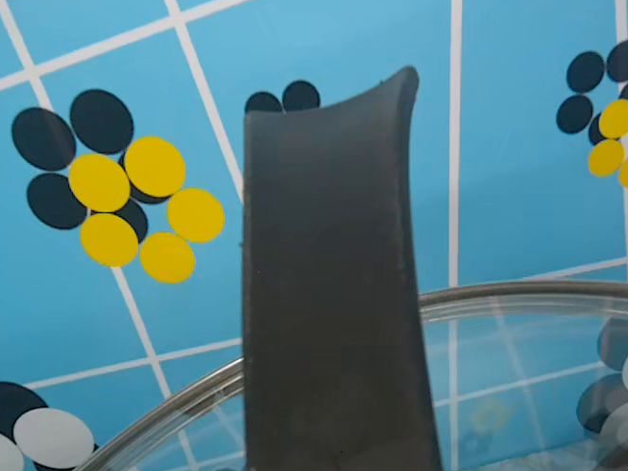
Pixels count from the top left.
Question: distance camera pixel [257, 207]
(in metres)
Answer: 0.123

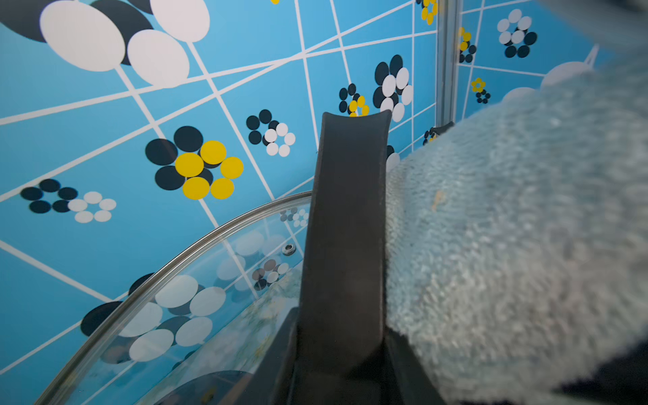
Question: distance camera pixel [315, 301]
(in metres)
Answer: 0.089

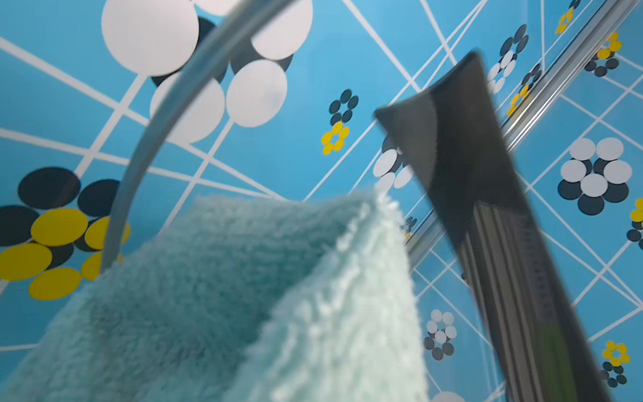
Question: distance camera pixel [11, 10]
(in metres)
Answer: 0.180

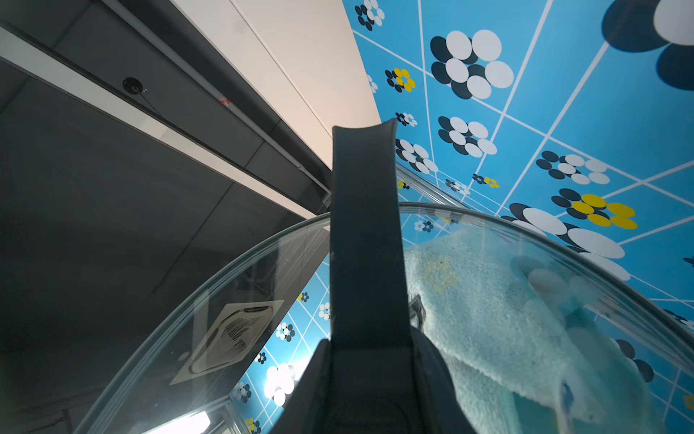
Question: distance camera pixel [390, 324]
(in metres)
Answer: 0.086

